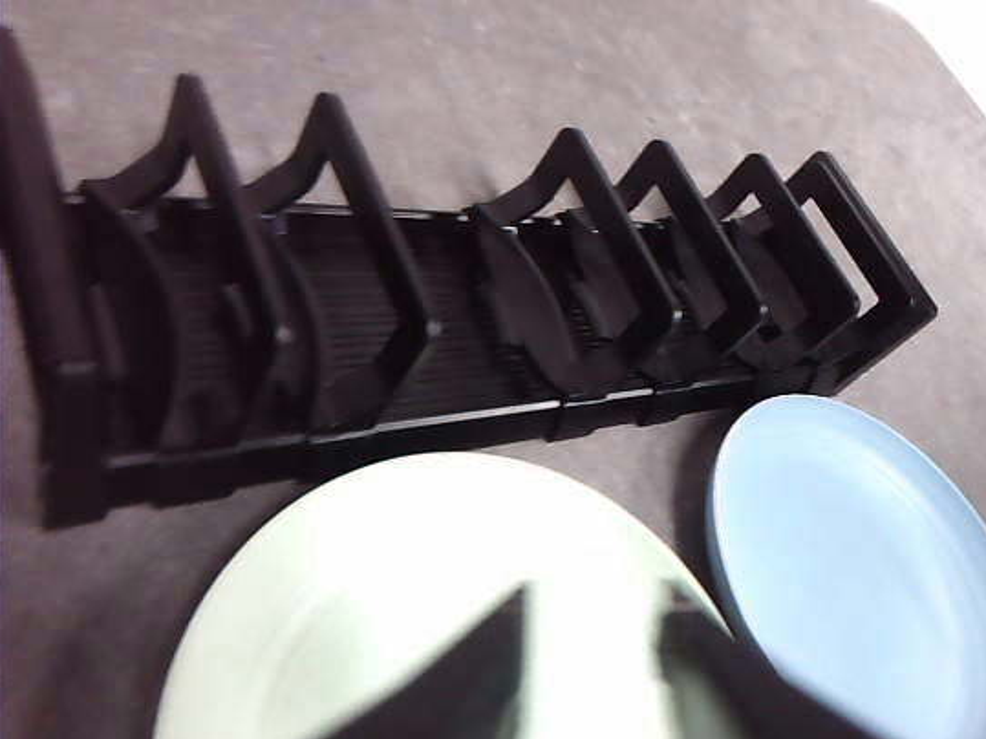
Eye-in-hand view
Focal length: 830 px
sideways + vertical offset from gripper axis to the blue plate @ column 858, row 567 Shift 13.3 cm right and 13.8 cm down.
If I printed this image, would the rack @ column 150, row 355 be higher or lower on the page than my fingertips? The rack @ column 150, row 355 is higher in the image.
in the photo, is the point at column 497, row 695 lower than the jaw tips Yes.
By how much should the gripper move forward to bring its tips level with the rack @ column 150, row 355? I'd say 14.6 cm.
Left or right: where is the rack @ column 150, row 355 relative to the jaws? Should be left.
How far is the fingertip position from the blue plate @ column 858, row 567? I estimate 32.3 cm.
